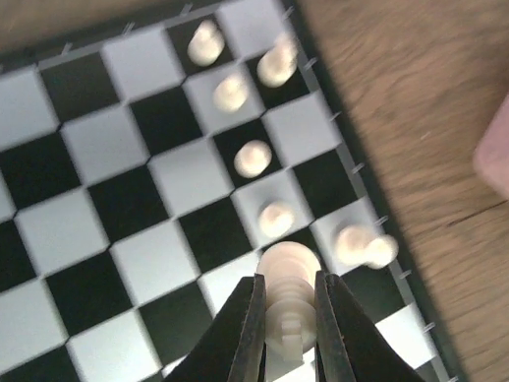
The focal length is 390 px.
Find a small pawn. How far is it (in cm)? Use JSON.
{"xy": [204, 47], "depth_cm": 19.6}
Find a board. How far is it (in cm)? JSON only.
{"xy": [115, 234], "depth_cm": 18.5}
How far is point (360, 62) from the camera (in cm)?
23.9
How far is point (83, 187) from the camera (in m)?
0.185
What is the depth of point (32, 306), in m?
0.175
